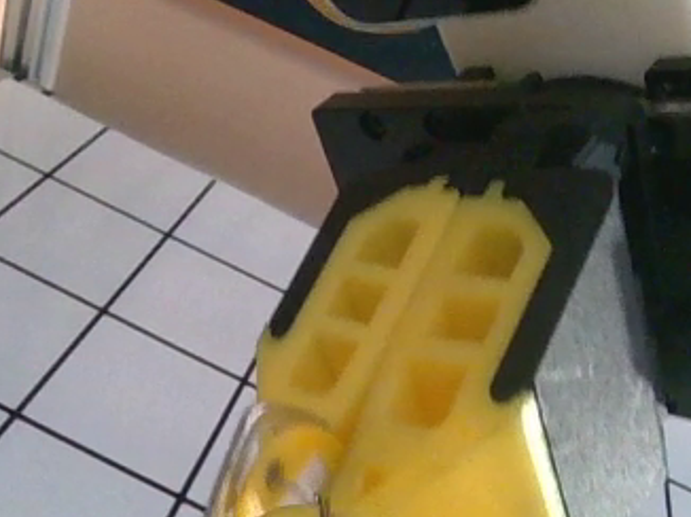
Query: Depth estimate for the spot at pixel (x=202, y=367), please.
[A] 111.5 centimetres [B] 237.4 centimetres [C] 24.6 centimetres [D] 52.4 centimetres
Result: D
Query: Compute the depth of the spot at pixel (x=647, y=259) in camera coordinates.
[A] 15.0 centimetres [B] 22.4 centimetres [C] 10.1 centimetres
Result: A
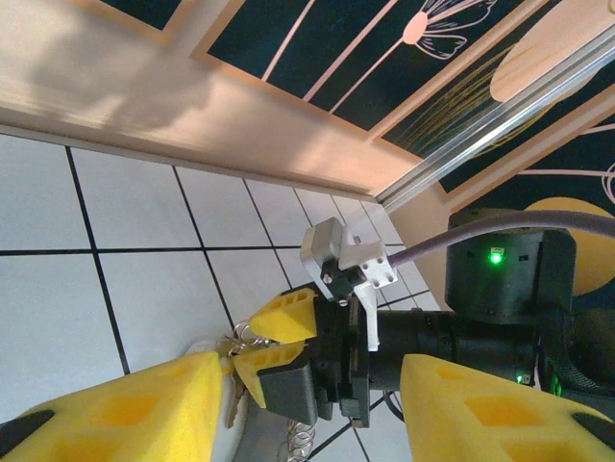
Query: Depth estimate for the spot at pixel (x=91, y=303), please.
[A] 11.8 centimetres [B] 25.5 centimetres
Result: B
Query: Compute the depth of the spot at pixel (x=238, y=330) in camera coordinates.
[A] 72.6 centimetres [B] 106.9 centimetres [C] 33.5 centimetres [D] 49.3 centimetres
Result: C
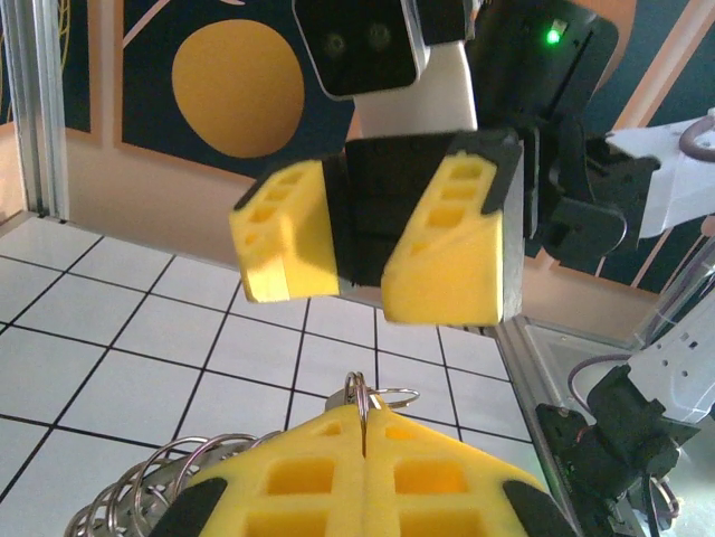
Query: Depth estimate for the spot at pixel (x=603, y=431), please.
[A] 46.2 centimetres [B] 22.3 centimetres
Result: A
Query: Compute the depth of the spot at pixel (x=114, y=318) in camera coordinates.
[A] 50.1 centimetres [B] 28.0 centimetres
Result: A
